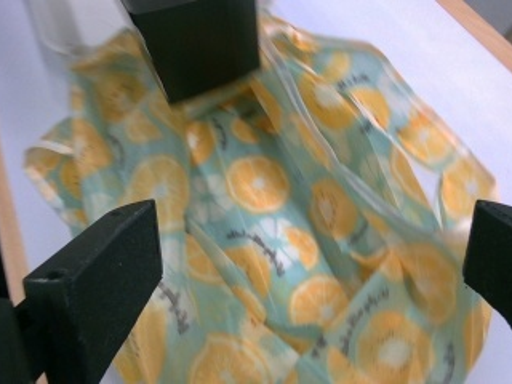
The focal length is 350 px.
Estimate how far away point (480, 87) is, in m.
0.376
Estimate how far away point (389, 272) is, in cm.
20.7
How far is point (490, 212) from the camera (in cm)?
8.9
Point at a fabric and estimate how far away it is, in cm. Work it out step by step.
Position in the image: (314, 181)
Edge pixels: (47, 199), (476, 199)
Apparent size = 476 - 47 = 429 px
True size ≈ 29.8 cm
Distance = focal length × true size / apparent size = 350 × 29.8 / 429 = 24.3 cm
